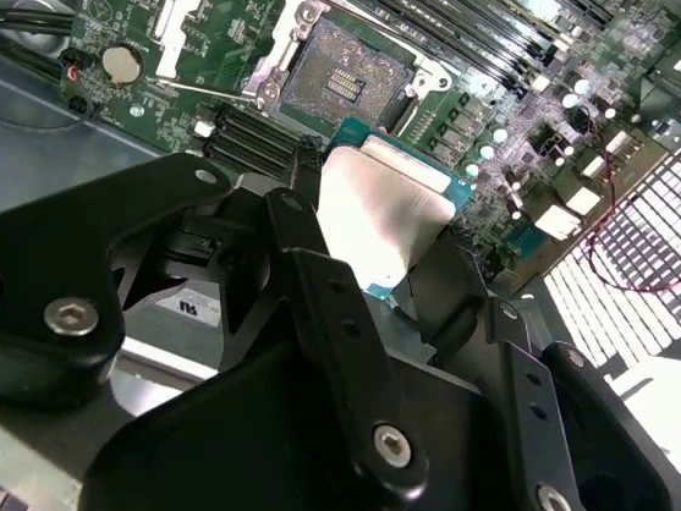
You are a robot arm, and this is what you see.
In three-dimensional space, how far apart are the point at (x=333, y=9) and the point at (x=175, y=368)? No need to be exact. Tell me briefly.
Taking depth into account, the point at (x=333, y=9) and the point at (x=175, y=368) are 19 centimetres apart.
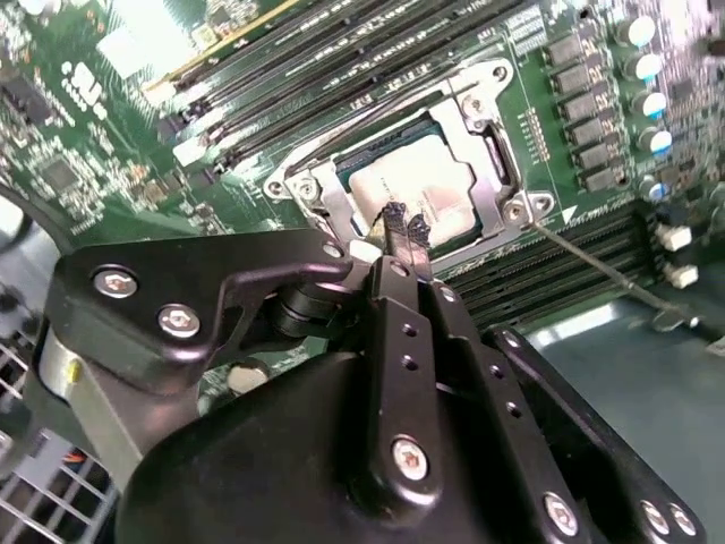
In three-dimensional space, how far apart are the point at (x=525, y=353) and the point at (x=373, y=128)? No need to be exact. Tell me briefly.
Taking depth into account, the point at (x=525, y=353) and the point at (x=373, y=128) are 10 centimetres apart.
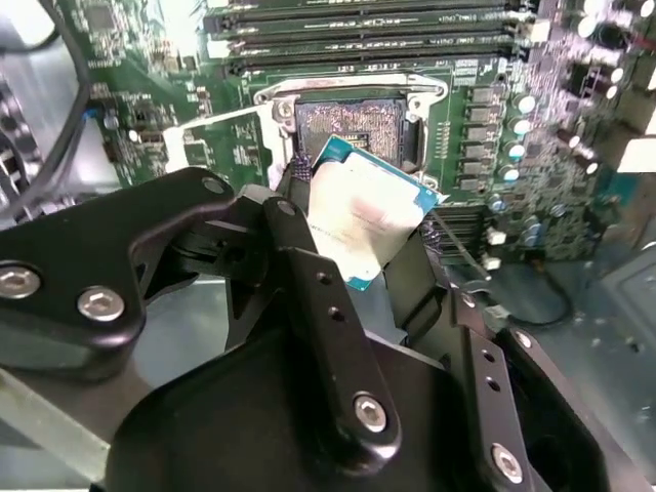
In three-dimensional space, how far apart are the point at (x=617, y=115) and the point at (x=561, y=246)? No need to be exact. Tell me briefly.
Taking depth into account, the point at (x=617, y=115) and the point at (x=561, y=246) are 9 centimetres apart.
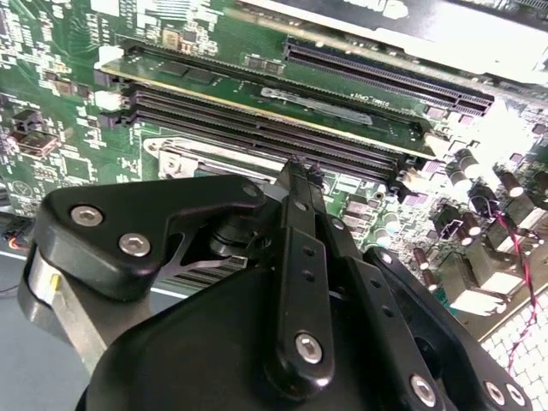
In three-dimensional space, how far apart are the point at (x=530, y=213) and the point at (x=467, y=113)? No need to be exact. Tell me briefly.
Taking depth into account, the point at (x=530, y=213) and the point at (x=467, y=113) are 6 centimetres apart.
